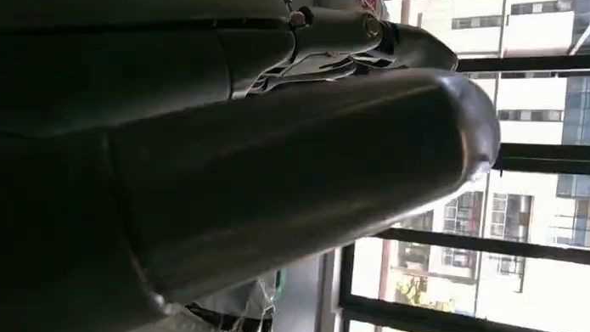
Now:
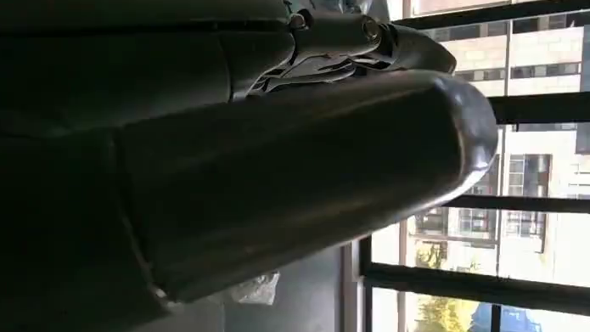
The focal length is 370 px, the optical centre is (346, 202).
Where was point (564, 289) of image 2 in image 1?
[540, 331]
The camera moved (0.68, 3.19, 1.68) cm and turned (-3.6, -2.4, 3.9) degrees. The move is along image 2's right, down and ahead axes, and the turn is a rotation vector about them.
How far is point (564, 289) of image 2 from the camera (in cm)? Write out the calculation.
In image 1: (540, 331)
Lens distortion: small
Corrected for the turn = (540, 331) rotated by (3.6, 2.4, -3.9) degrees = (564, 294)
Parallax in y = 294 - 289 = 5 px, too small to triangulate
Depth by eye ~ 231.0 cm
